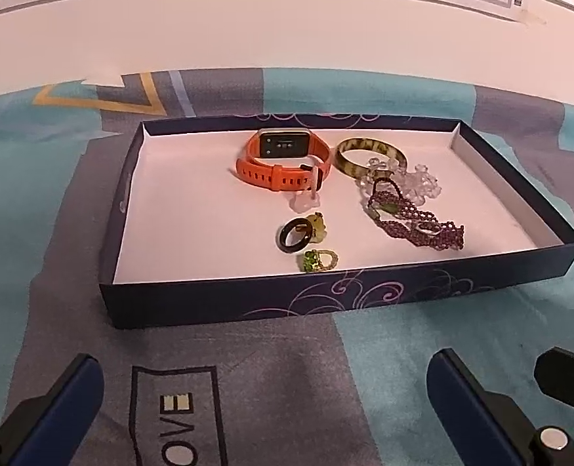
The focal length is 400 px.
- How long would a straight line from pixel (435, 148) to pixel (240, 457) be?
1. 326 millimeters 2. 482 millimeters
- 1
- Depth of pixel (240, 457) from the viewer?
1. 144 millimeters 2. 273 millimeters
- 1
- what depth is pixel (78, 187) at
1. 977 millimeters 2. 522 millimeters 3. 149 millimeters 4. 279 millimeters
- 4
- Give me the depth of pixel (60, 212).
1. 484 millimeters 2. 254 millimeters 3. 923 millimeters
- 2
- How far into the scene is pixel (184, 317), counting from the camera?
1. 188 millimeters 2. 381 millimeters
- 1
- Determine whether pixel (435, 148) is positioned at a distance of less than 210 millimeters from the camera.
1. No 2. Yes
- 1
- Work out whether pixel (92, 150) or pixel (184, 98) is the more distant one.
1. pixel (184, 98) 2. pixel (92, 150)
- 1
- How far does pixel (78, 187) sit from pixel (92, 150)?
1. 60 millimeters 2. 160 millimeters 3. 37 millimeters 4. 98 millimeters
- 1
